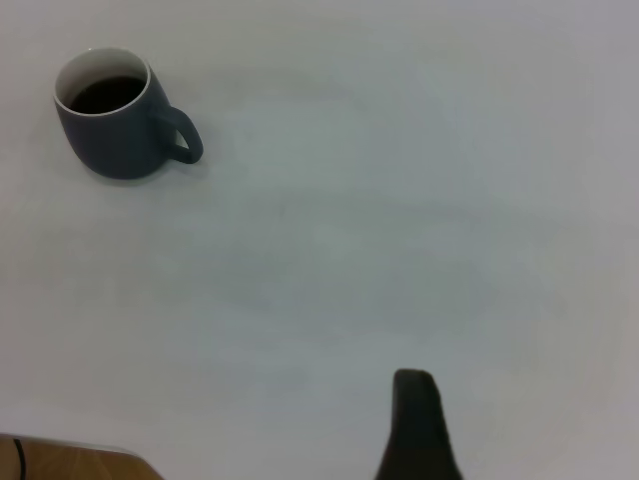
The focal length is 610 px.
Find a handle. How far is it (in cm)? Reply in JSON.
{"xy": [170, 115], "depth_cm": 52.5}
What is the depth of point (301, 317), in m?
0.498
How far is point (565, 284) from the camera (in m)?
0.514
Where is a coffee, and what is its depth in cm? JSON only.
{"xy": [107, 95], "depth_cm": 54.5}
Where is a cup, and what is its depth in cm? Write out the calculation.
Position in the image: (123, 142)
Edge pixels: (77, 153), (162, 89)
Size in pixels = sqrt((162 - 77)**2 + (153 - 89)**2) = 106 px
Actual size ~ 9.5 cm
Depth = focal length * actual size / size in pixels = 610 * 9.5 / 106 = 54.7 cm
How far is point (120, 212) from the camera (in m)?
0.548
